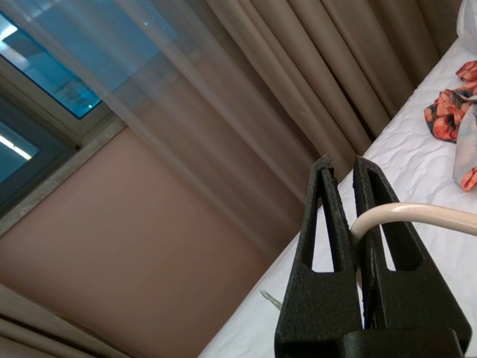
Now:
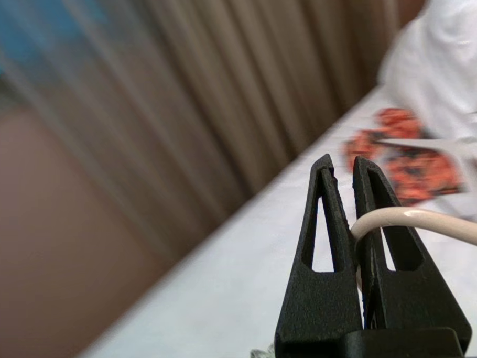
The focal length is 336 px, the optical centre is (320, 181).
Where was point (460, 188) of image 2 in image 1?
out of view
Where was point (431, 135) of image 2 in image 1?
out of view
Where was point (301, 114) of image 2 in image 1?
[371, 89]
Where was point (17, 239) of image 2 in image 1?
[141, 244]
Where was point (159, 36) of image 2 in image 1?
[225, 40]
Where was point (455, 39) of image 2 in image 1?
out of view
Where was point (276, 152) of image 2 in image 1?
[351, 133]
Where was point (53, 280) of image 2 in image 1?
[173, 276]
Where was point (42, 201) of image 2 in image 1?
[154, 209]
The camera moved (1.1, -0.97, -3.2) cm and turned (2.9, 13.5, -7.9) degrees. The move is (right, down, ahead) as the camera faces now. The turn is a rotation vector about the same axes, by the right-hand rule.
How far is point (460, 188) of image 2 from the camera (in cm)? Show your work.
In image 1: out of view, so can't triangulate
Estimated depth ≈ 81.2 cm
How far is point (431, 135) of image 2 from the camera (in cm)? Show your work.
In image 1: out of view, so can't triangulate
Estimated depth ≈ 92.8 cm
